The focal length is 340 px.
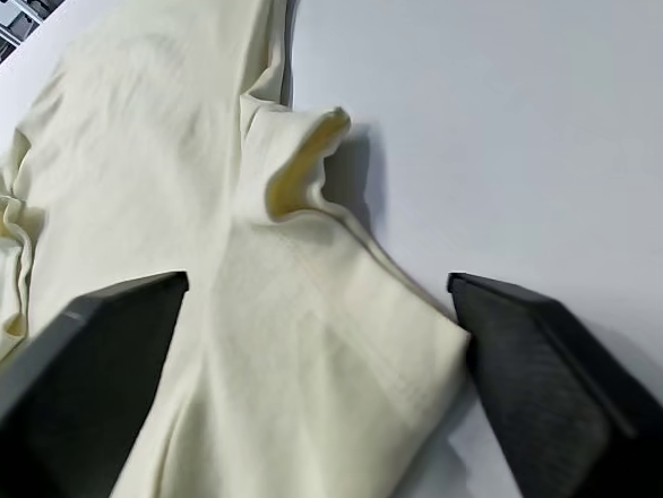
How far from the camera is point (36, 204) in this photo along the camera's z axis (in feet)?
0.898

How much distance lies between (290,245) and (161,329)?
5.4 cm

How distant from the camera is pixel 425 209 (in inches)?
4.42

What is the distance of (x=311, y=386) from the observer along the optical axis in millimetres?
104

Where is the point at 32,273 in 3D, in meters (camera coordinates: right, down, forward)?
(-0.210, 0.017, 0.235)

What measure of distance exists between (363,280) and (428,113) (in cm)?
6.6

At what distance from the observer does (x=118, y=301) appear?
2.73 inches

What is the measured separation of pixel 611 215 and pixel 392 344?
6.5 centimetres

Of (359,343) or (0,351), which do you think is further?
(0,351)

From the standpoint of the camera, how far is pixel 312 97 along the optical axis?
161mm

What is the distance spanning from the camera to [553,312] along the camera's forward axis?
6.5cm

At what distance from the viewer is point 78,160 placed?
10.54 inches

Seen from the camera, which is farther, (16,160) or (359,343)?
(16,160)

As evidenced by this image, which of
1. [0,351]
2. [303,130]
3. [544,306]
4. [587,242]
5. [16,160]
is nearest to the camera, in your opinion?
[544,306]

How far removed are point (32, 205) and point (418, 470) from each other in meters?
0.342

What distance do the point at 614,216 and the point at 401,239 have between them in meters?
0.054

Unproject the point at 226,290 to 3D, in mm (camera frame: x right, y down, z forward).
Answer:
(-42, 17, 136)

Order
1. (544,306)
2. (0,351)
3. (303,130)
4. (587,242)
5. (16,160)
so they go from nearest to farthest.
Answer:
(544,306) < (587,242) < (303,130) < (0,351) < (16,160)

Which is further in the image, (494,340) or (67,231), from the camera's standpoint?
(67,231)

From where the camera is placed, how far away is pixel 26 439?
0.166 feet

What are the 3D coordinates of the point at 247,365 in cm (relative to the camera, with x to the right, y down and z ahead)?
(-3.0, 4.1, 11.9)

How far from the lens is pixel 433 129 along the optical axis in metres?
0.123

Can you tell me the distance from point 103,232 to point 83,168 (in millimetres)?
83
